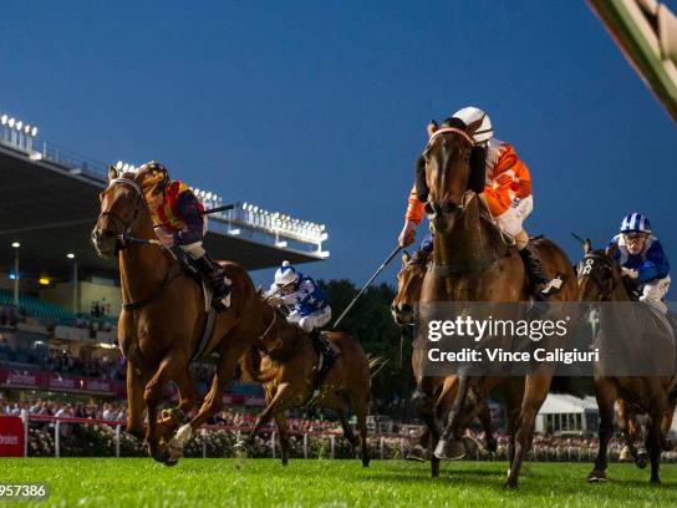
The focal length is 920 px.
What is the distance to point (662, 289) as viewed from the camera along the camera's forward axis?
40.9 feet

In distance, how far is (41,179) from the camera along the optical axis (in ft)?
150

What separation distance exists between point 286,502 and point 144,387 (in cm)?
393

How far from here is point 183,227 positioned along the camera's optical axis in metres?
10.3

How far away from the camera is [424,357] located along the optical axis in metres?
8.82

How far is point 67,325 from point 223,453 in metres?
33.8

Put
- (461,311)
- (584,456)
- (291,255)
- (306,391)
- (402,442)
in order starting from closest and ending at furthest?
(461,311) → (306,391) → (402,442) → (584,456) → (291,255)

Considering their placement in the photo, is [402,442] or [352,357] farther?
[402,442]

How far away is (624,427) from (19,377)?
96.0 feet

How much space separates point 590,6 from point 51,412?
25030mm

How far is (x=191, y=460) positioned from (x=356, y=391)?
330 cm

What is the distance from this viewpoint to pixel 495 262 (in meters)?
7.82

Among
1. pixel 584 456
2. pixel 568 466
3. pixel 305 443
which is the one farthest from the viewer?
pixel 584 456

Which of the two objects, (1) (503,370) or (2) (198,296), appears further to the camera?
(2) (198,296)

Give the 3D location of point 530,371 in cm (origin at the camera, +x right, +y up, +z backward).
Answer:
(172, -105, -825)

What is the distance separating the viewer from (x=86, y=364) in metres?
45.7

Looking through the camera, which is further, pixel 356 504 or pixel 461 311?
pixel 461 311

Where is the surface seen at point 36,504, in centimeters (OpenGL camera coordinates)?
(-150, -124, -458)

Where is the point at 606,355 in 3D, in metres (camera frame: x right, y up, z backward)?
(3.20, -1.21, -10.96)

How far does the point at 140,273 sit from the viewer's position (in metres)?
8.98

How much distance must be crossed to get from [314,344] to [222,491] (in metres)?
9.51

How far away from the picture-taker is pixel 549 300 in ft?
27.8

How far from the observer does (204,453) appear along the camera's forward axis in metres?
24.3
